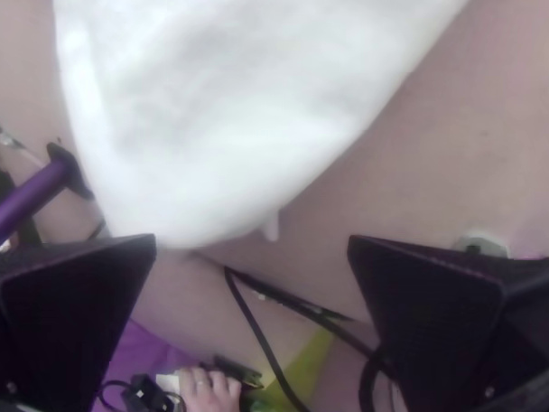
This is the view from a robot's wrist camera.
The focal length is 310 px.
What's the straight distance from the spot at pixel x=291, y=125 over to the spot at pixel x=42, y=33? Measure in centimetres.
19.0cm.
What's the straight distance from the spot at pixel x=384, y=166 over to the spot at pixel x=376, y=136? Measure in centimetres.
1.4cm.
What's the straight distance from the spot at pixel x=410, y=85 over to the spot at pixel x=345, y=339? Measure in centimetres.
18.9cm.
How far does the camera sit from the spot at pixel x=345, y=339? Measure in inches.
8.6in.
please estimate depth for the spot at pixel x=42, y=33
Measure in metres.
0.145m.
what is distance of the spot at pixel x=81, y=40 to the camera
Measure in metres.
0.109m.
